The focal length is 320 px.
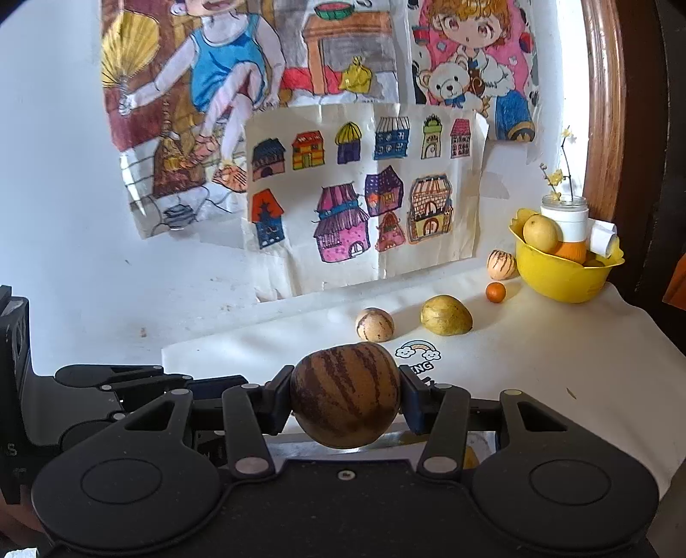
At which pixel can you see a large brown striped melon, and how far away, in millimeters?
(346, 393), 109 millimeters

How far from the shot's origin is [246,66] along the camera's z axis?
0.958 ft

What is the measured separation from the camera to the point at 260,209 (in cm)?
39.6

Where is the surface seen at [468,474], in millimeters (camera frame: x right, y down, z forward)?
(25, 36, 54)

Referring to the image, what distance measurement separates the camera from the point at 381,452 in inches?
11.36

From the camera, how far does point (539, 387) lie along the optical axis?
329 millimetres

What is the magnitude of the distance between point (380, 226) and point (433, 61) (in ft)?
0.85

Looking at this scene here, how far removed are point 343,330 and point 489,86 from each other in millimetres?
445

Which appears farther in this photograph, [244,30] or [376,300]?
[376,300]

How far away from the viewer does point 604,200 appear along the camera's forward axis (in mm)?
421

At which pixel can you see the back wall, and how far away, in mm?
(359, 205), 430 mm

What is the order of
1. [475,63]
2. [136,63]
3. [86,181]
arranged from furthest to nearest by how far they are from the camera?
[475,63] > [86,181] > [136,63]

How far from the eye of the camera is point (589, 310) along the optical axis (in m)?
0.42

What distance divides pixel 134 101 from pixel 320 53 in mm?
233

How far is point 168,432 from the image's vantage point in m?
0.06

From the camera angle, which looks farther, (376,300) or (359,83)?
(376,300)

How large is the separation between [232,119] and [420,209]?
0.29 m

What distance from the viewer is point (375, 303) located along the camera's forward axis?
1.637 ft

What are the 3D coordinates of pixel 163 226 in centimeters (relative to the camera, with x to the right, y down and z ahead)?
(-23.9, -9.0, 36.5)
